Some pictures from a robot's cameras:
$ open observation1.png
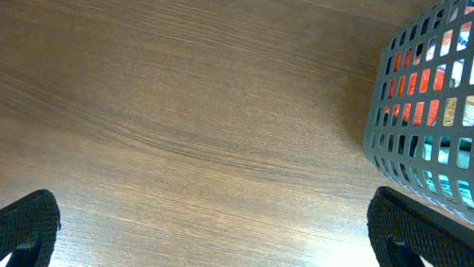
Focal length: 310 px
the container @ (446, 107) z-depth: 26.9 cm.
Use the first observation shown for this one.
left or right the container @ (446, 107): Right.
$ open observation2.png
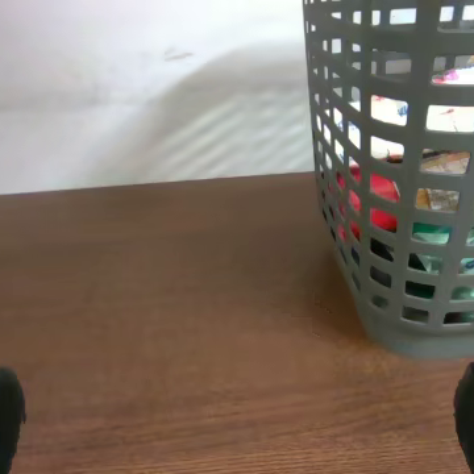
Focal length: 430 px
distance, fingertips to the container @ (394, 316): 22.4 cm.
